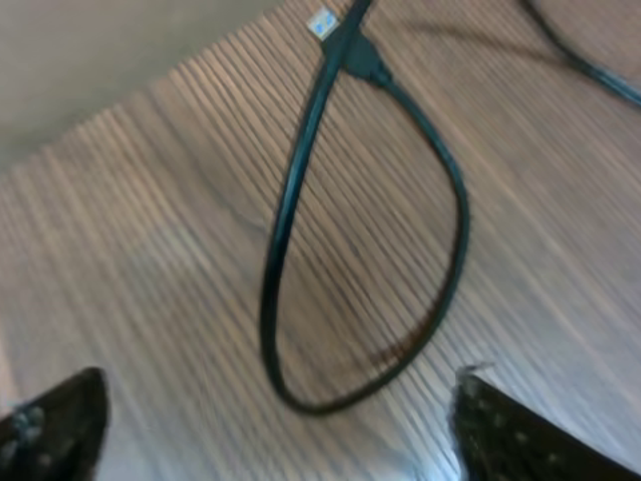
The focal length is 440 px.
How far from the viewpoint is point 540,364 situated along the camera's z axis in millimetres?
177

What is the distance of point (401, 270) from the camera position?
18.6 cm

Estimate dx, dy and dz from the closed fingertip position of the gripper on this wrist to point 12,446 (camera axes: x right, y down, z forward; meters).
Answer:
(-0.037, -0.003, -0.035)

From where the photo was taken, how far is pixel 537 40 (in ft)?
0.69

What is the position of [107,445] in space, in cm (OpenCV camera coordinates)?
(-8.7, 8.4, 16.9)

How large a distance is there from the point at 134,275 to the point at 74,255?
0.03 metres

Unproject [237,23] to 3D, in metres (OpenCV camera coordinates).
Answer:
(-0.042, -0.109, 0.215)

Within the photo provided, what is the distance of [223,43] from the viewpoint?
213 mm

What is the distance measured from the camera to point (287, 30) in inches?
8.42

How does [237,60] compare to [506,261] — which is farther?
[237,60]

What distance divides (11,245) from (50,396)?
0.501 feet

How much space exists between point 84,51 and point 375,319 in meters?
0.18

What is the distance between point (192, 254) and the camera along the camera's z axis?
18.7cm

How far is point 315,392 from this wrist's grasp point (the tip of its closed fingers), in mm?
84

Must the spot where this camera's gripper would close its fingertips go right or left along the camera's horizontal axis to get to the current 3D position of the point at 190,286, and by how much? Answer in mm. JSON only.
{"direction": "left", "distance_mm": 48}

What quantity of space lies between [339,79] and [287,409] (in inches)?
5.89

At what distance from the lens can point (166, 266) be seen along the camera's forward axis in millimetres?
186

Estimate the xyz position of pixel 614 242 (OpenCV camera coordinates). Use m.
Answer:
(0.121, 0.001, 0.188)

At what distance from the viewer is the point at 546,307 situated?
18.2 cm

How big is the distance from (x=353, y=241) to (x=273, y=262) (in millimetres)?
36

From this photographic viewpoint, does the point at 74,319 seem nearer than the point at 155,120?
Yes

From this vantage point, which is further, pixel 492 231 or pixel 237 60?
pixel 237 60

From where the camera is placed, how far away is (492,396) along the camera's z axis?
8.3cm

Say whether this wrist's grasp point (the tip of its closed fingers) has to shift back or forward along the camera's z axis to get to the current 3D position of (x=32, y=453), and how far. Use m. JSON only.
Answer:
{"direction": "back", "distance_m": 0.030}

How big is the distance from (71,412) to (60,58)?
0.18 meters
